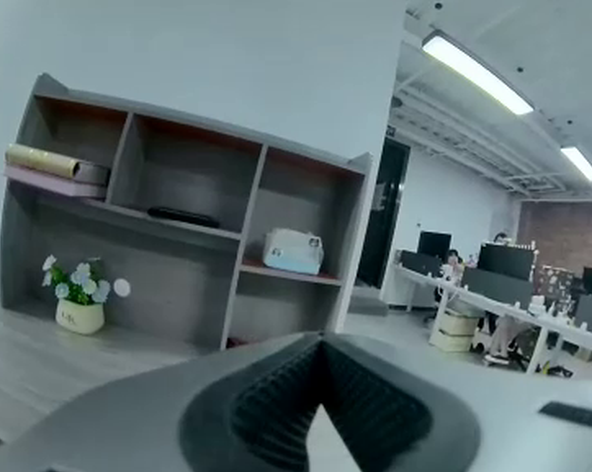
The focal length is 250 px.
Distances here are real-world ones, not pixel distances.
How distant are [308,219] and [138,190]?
441 mm

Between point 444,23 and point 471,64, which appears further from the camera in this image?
point 444,23

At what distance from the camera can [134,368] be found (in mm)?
454

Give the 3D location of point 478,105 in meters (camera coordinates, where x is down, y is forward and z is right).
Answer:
(-1.483, 2.137, 2.060)

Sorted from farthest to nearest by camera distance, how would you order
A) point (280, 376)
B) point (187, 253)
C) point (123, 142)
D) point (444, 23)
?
point (444, 23), point (187, 253), point (123, 142), point (280, 376)

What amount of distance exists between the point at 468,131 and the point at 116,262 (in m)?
3.665

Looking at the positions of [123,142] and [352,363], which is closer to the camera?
[352,363]

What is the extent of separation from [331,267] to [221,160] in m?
0.389

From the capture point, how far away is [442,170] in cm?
352.7

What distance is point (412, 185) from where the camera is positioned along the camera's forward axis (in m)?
3.467

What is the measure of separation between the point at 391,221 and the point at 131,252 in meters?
3.526

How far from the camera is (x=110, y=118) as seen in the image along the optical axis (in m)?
0.486

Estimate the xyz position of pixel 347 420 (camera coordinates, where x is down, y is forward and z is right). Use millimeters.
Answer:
(78, 89, 20)

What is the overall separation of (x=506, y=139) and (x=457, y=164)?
997 mm

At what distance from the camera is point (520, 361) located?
1.781 metres

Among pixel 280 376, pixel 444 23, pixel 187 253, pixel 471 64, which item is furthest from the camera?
pixel 444 23

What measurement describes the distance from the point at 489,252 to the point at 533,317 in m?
0.824

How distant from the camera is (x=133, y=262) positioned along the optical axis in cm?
57.8

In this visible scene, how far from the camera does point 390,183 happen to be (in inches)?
143.26

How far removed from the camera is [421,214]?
11.574ft

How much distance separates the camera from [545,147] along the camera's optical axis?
235.7 centimetres

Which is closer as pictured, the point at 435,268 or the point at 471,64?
the point at 471,64

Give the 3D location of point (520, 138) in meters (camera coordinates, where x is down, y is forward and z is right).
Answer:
(-1.310, 2.410, 3.047)
